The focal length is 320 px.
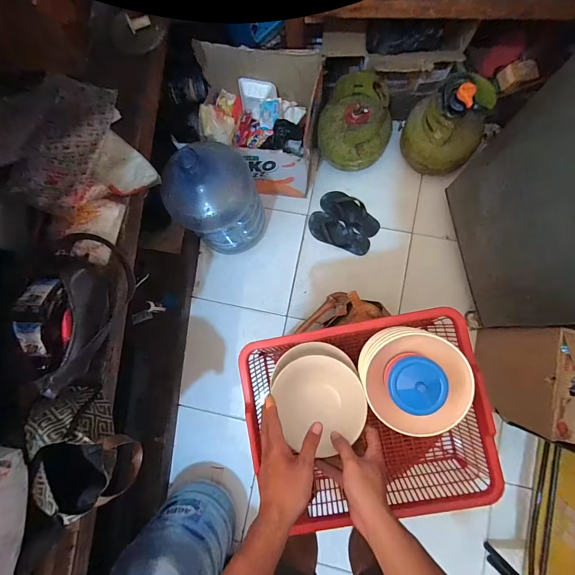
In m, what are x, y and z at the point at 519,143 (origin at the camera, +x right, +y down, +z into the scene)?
(0.536, -0.333, 0.730)

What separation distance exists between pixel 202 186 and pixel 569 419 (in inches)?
42.06

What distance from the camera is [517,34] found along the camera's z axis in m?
1.137

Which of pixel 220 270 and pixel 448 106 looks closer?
pixel 448 106

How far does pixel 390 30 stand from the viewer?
981 mm

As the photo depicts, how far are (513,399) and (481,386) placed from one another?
600 millimetres

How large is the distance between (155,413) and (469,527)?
114.6 cm

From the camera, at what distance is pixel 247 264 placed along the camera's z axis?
4.095 feet

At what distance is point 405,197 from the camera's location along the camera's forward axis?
118.2cm

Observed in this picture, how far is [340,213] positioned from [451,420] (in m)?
0.878

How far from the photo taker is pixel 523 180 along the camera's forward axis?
2.481 ft

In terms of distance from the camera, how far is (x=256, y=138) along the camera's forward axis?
109.2cm

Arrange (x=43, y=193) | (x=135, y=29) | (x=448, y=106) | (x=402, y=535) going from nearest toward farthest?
(x=402, y=535) → (x=43, y=193) → (x=135, y=29) → (x=448, y=106)

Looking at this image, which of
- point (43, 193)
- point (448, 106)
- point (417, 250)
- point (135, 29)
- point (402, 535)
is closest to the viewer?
point (402, 535)

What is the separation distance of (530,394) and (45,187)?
1326mm

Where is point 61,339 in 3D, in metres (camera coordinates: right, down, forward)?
(-0.430, 0.098, 0.600)

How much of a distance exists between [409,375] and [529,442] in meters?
0.955

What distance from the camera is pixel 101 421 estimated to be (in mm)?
669

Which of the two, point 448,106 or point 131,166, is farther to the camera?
point 448,106

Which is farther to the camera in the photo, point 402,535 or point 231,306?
point 231,306

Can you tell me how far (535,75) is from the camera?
104.0cm

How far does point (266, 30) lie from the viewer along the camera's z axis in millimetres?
1086

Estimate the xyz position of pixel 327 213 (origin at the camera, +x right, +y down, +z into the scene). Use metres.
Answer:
(0.152, -0.277, 1.191)
